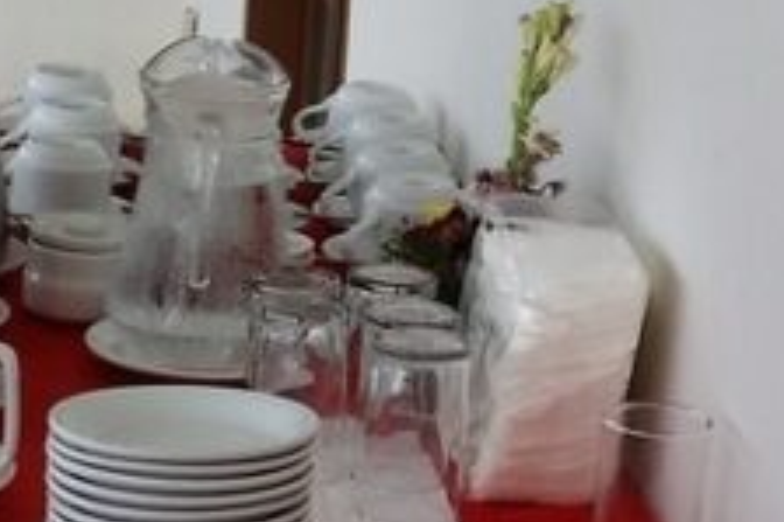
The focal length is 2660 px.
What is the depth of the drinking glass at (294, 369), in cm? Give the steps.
Opposite edges: (318, 272), (318, 448)
Actual size ≈ 11.7 cm
Size in the image = 448 − 272 = 176 px
Depth = focal length × actual size / size in the image = 2660 × 11.7 / 176 = 176.8 cm
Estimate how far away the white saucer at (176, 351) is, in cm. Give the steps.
Opposite edges: (85, 350), (249, 350)
Actual size ≈ 11.7 cm
Size in the image = 249 − 85 = 164 px
Depth = focal length × actual size / size in the image = 2660 × 11.7 / 164 = 189.8 cm
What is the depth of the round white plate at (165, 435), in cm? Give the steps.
Opposite edges: (46, 430), (318, 430)
Actual size ≈ 14.9 cm
Size in the image = 318 − 46 = 272 px
Depth = focal length × actual size / size in the image = 2660 × 14.9 / 272 = 145.7 cm
